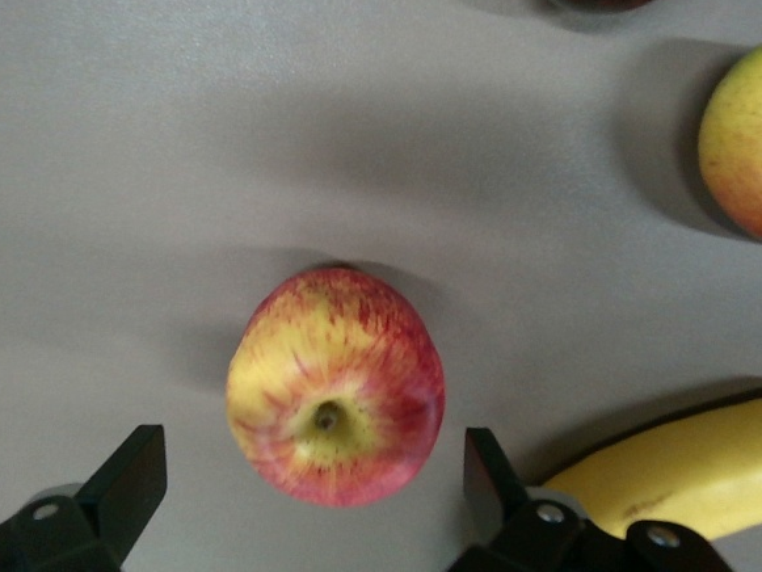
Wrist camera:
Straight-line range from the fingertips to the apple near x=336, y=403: 0.019 metres.
